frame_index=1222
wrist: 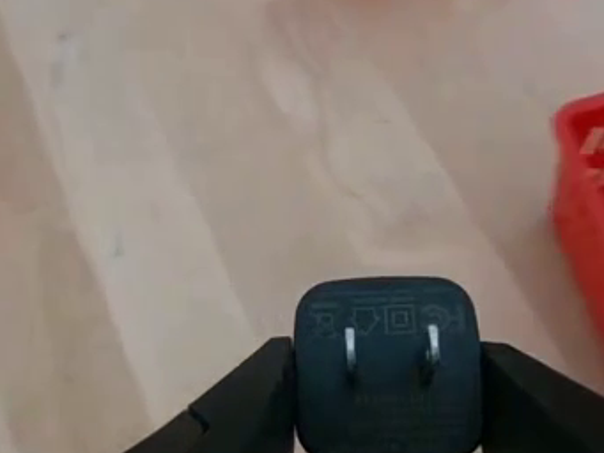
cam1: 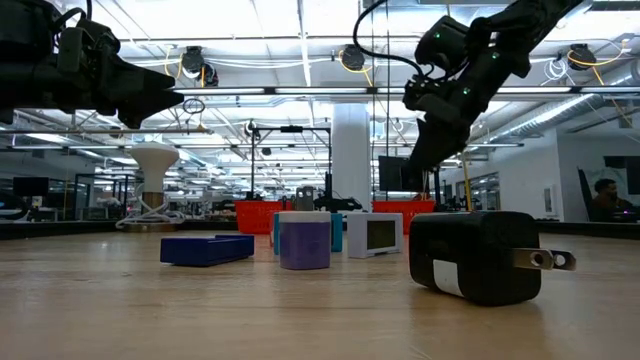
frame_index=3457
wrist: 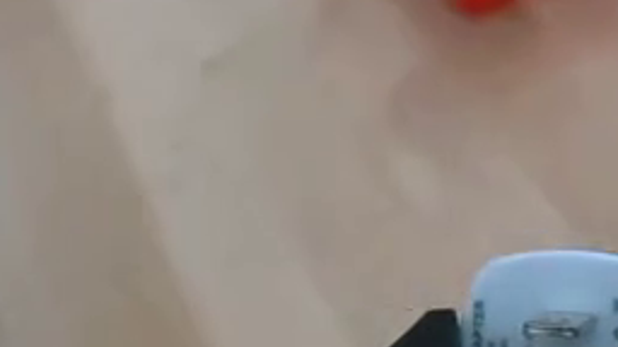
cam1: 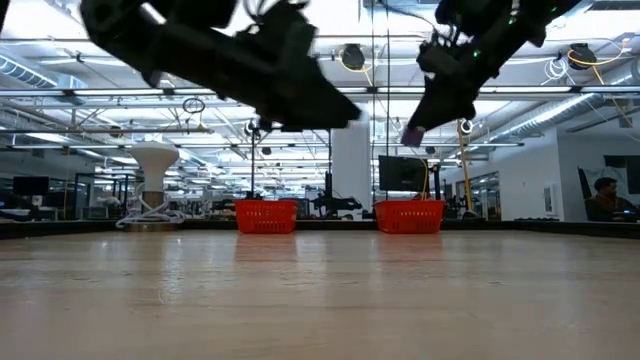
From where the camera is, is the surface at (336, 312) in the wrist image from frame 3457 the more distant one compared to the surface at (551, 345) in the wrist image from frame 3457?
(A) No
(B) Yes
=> B
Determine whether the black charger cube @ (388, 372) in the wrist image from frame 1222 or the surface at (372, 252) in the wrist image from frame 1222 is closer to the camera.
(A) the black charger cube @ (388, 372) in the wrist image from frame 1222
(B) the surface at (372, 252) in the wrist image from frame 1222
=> A
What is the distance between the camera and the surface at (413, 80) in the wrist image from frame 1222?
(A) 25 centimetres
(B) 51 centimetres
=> A
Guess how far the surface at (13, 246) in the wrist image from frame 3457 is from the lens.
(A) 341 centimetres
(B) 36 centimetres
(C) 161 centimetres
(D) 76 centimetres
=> B
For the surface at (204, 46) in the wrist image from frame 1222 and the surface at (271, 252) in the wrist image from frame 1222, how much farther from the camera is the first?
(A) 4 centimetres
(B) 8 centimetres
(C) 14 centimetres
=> A
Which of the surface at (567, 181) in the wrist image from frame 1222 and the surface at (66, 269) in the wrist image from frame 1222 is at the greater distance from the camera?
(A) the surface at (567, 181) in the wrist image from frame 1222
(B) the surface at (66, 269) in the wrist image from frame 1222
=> B
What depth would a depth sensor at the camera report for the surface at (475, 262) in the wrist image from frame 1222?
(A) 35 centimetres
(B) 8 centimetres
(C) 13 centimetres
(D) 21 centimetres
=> D
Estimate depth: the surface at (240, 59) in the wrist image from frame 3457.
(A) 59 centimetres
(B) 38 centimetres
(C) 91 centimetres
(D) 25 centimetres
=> B
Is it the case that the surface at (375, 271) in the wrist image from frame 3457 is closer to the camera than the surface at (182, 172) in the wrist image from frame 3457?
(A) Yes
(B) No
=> A
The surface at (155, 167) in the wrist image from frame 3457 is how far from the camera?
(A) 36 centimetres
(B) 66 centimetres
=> A
